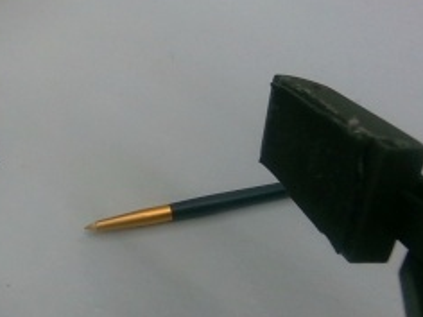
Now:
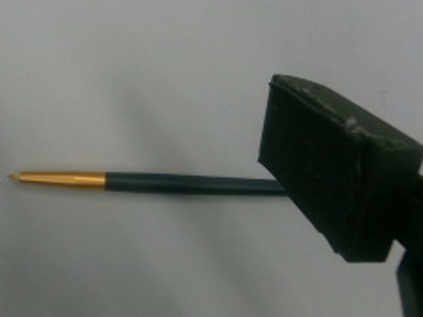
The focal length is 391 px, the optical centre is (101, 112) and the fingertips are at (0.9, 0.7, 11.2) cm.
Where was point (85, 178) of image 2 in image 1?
[152, 212]
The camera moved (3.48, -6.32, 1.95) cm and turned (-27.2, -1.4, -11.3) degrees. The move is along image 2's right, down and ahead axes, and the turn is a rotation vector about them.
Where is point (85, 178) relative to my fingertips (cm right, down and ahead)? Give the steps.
Match in image 1: (152, 212)
Lens distortion: small
Without the rotation = (152, 212) rotated by (27.2, 1.4, 11.3) degrees = (159, 33)
Disparity in y = 33 - 178 = -145 px
Pixels from centre = 33 - 112 = -79 px
Depth = (focal length · move down - pixels from centre · move ahead) / disparity = (391 · (-6.32) - (-79) · 1.95) / (-145) = (-2471.12 - (-154.05)) / (-145) = -2317.07 / (-145) = 16.0 cm
Right of the camera = (x - centre x) · depth / focal length = (85 - 101) · 16.0 / 391 = -0.7 cm
Down from the camera = (y - centre y) · depth / focal length = (178 - 112) · 16.0 / 391 = 2.7 cm
From the fingertips = (right, down, depth) - fingertips = (-0.7, 2.7, 16.0) - (0.9, 0.7, 11.2) = (-1.6, 2.0, 4.8) cm
If I closed now, would that point be between the fingertips? no
